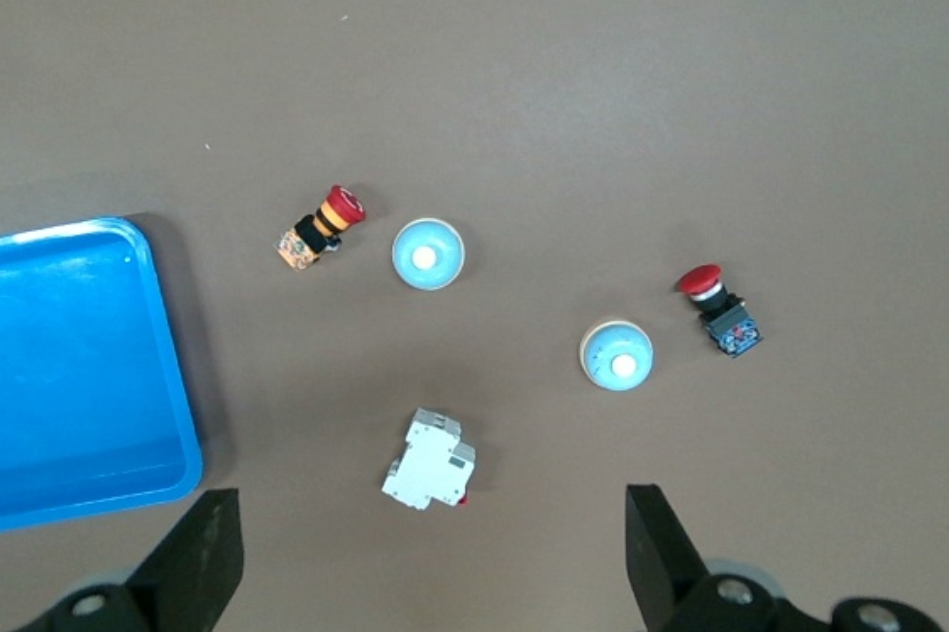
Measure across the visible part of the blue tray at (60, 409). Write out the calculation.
True size: about 26.3 cm
Edge pixels: (20, 234), (69, 515)
Size in pixels = sqrt((69 - 20)^2 + (515 - 234)^2) = 285 px
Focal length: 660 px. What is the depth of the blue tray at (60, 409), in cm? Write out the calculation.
Depth = focal length * true size / size in pixels = 660 * 26.3 / 285 = 60.9 cm
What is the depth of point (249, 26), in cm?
56.7
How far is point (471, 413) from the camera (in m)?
0.608
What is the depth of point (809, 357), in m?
0.594
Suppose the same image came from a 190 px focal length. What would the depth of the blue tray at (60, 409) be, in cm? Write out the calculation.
Depth = focal length * true size / size in pixels = 190 * 26.3 / 285 = 17.5 cm
